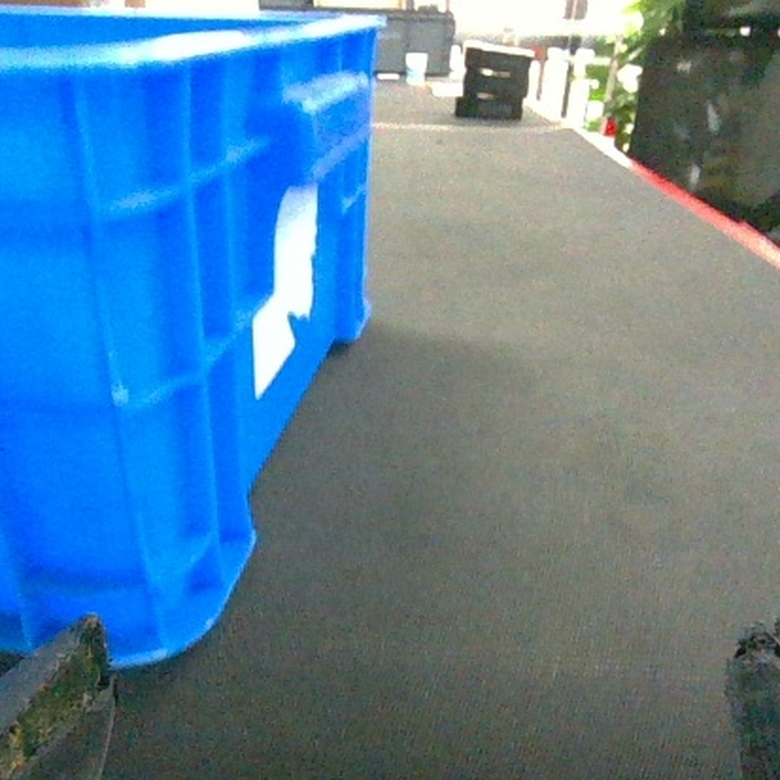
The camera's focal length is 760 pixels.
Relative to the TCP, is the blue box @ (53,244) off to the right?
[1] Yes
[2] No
2
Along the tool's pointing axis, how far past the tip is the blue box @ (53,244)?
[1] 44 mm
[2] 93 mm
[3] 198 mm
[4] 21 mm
2
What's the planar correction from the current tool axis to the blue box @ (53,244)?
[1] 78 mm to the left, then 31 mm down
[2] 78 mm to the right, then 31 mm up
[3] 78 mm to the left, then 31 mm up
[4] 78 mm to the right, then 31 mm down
3
